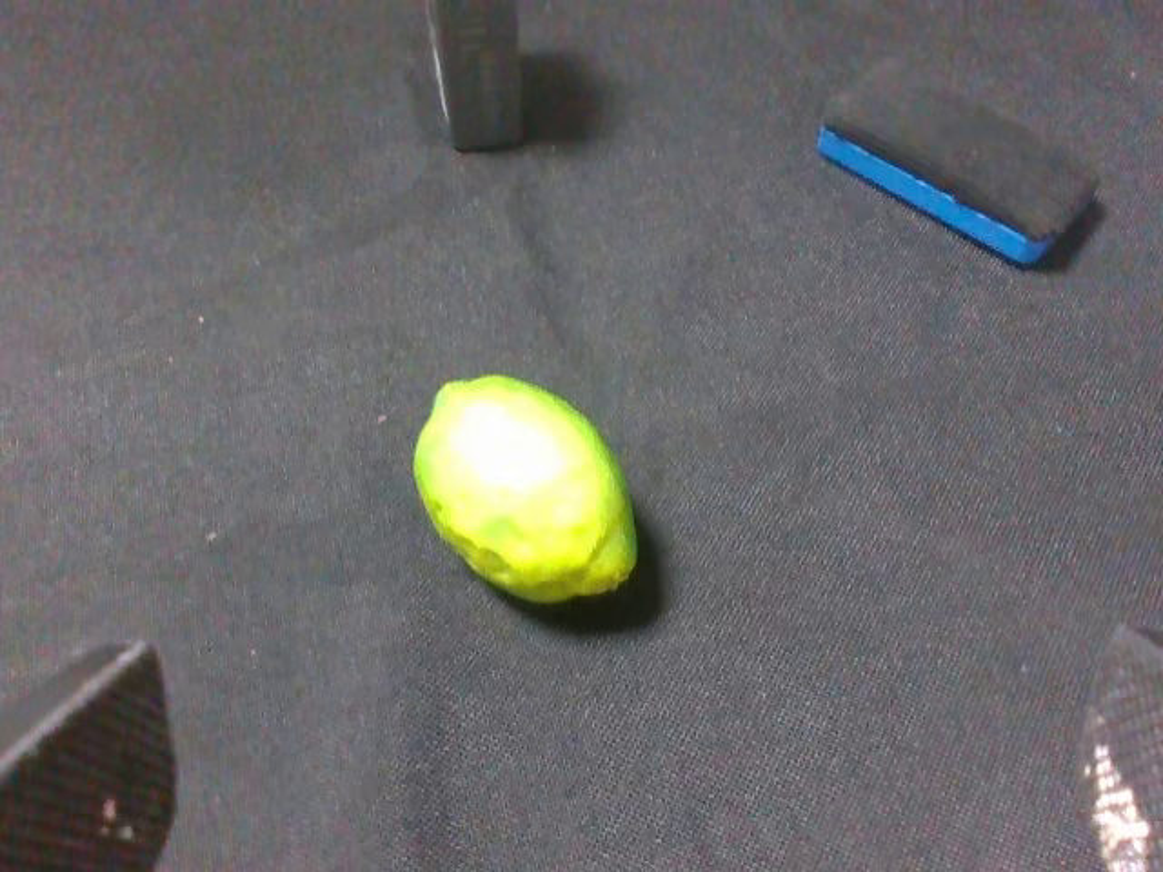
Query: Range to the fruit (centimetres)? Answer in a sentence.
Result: The image puts the fruit at a depth of 34.5 centimetres.
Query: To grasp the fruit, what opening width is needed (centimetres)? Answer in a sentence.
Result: The span of the fruit from edge to edge is 6.4 centimetres.
